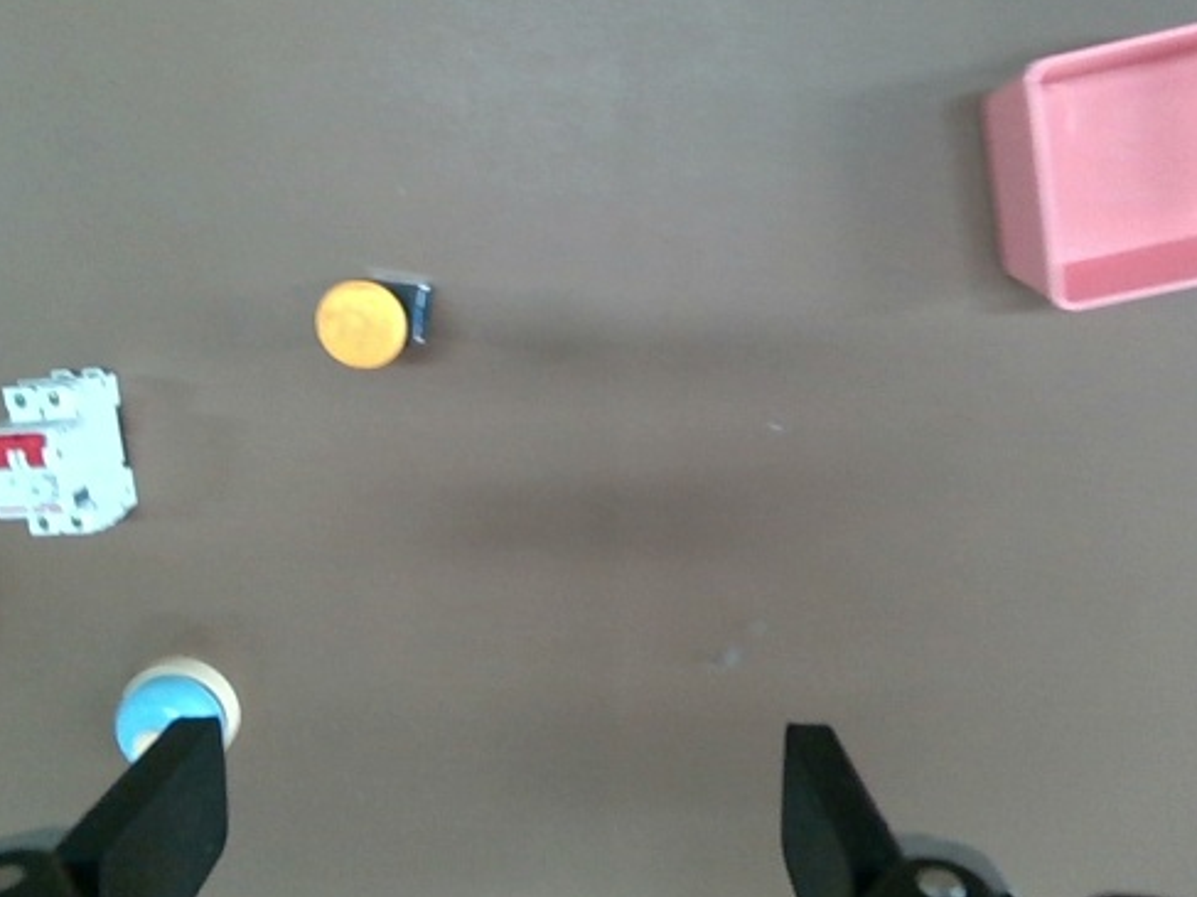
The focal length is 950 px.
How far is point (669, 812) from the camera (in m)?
0.56
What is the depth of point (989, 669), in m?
0.53
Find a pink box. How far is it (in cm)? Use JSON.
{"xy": [1178, 158], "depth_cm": 47.0}
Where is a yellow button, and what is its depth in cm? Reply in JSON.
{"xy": [360, 323], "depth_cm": 42.1}
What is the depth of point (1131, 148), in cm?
47.0
